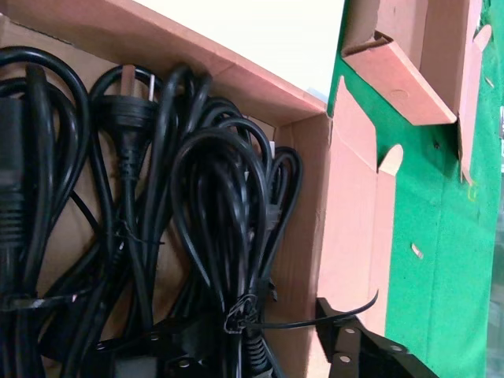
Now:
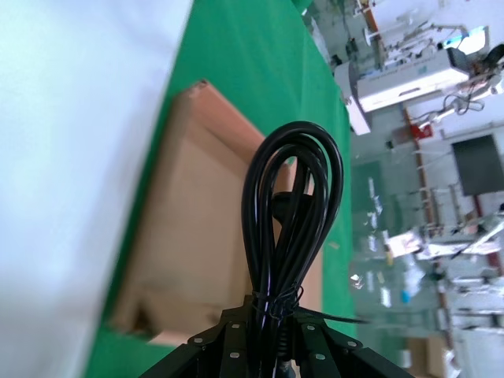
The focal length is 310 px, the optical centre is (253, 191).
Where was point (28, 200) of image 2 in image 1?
out of view
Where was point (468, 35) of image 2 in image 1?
out of view
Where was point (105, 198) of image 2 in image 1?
out of view
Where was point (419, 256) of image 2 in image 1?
out of view
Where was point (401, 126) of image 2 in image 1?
out of view
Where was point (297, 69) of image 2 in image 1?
out of view
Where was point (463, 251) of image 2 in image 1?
out of view
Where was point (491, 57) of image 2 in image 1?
out of view
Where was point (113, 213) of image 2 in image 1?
out of view
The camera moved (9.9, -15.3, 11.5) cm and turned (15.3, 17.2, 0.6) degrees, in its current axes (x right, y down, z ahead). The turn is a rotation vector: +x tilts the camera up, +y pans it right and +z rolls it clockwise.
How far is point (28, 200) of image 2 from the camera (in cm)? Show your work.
In image 1: out of view, so can't triangulate
Depth by eye ~ 20.4 cm
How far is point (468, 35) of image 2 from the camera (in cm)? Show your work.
In image 1: out of view, so can't triangulate
Depth by eye ~ 525.7 cm
